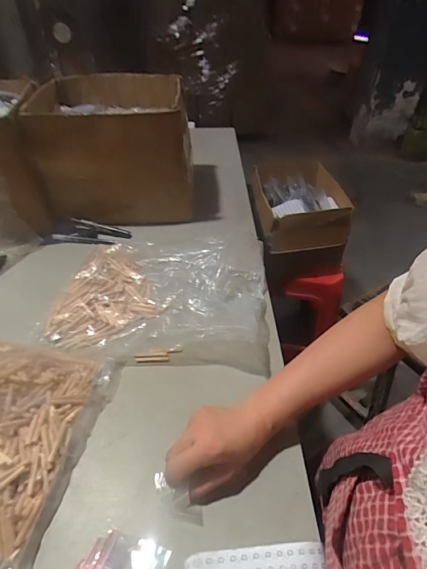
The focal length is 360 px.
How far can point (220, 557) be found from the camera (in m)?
0.355

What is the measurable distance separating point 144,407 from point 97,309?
0.197m

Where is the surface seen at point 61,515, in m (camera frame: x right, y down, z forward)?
(-0.170, 0.259, 0.404)

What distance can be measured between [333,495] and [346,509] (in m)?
0.047

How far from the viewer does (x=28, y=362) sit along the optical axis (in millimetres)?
496

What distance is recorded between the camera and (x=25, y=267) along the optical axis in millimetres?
707

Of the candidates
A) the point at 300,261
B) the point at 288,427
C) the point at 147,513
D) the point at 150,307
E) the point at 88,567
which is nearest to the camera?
the point at 88,567

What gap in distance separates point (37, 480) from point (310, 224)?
2.868ft

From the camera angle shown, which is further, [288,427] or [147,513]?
[288,427]

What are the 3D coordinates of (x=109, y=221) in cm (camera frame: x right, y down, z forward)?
(-25.0, -15.1, 86.6)

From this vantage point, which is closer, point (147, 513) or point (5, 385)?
point (147, 513)

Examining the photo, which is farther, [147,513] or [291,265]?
[291,265]

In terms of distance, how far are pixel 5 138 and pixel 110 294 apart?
0.384 meters

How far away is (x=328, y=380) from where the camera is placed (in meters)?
0.435

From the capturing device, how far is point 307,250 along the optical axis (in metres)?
1.090

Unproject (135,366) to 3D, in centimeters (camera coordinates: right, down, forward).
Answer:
(-11.9, 12.5, 54.6)

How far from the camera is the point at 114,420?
0.486 metres

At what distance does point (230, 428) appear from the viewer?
16.20 inches

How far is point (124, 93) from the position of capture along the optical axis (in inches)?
39.60

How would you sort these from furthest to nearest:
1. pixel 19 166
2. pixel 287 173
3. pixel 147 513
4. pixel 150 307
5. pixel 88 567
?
pixel 287 173 → pixel 19 166 → pixel 150 307 → pixel 147 513 → pixel 88 567

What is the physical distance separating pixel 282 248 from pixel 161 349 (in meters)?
0.624

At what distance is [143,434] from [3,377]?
0.195m

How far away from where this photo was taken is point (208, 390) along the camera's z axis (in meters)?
0.521
